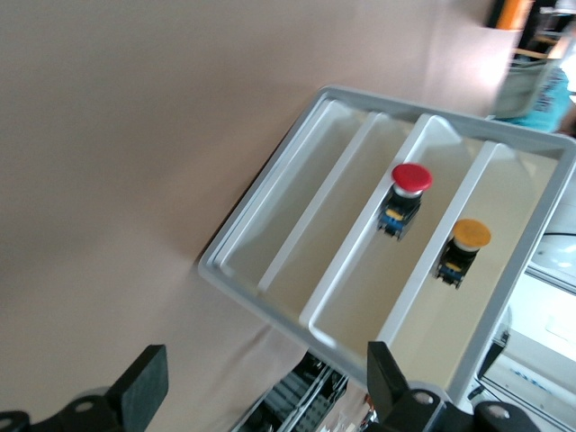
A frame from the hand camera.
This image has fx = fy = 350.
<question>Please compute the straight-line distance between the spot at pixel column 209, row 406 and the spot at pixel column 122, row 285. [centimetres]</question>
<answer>34.1</answer>
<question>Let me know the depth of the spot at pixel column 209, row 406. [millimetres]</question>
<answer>576</answer>
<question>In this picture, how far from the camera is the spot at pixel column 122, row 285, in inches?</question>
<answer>13.4</answer>
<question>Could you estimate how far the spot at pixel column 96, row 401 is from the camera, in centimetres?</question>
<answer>10.7</answer>
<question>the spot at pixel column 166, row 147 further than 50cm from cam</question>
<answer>No.</answer>
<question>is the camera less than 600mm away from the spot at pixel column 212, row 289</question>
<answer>Yes.</answer>
